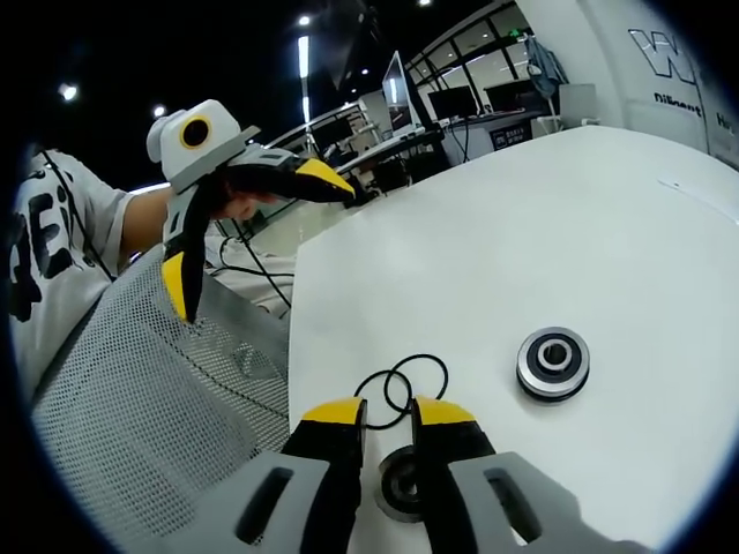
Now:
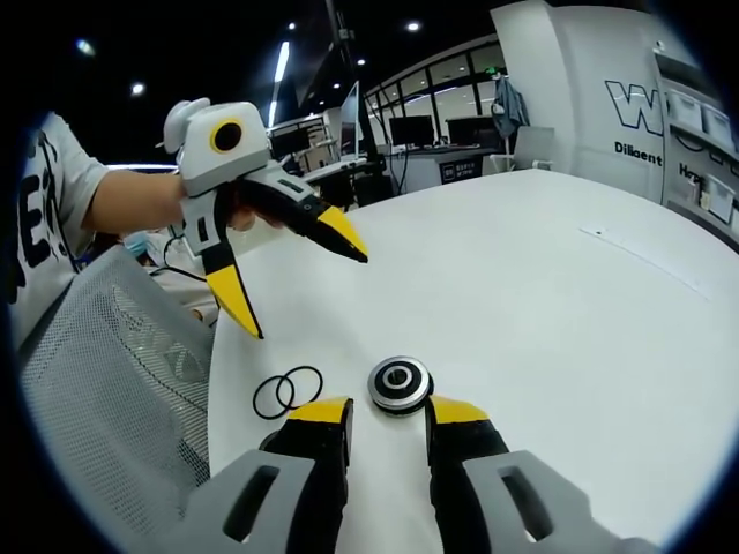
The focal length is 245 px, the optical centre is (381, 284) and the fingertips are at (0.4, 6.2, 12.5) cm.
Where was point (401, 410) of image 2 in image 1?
[556, 397]
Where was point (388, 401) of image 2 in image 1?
[544, 385]
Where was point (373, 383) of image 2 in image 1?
[525, 363]
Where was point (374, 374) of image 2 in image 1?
[525, 351]
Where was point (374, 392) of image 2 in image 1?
[527, 375]
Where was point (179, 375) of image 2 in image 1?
[249, 376]
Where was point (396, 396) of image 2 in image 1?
[553, 379]
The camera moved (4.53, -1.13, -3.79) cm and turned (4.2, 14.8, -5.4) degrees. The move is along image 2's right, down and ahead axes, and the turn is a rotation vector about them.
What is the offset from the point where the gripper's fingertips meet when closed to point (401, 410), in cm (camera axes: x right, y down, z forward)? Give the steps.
In image 1: (556, 397)
Lens distortion: too large to triangulate
Estimated depth ≈ 14.0 cm
Right of the camera ≈ 1.2 cm
Down from the camera ≈ 7.9 cm
From the fingertips = (right, down, depth) − fingertips = (1.2, 7.9, 14.0) − (0.4, 6.2, 12.5) = (0.8, 1.7, 1.5) cm
Would the fingertips close on that exact spot? maybe
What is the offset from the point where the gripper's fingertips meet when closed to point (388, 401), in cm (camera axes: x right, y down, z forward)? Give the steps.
In image 1: (544, 385)
Lens distortion: too large to triangulate
Estimated depth ≈ 14.2 cm
Right of the camera ≈ 0.4 cm
Down from the camera ≈ 7.3 cm
From the fingertips = (right, down, depth) − fingertips = (0.4, 7.3, 14.2) − (0.4, 6.2, 12.5) = (0.0, 1.1, 1.7) cm
Would the fingertips close on that exact spot? no
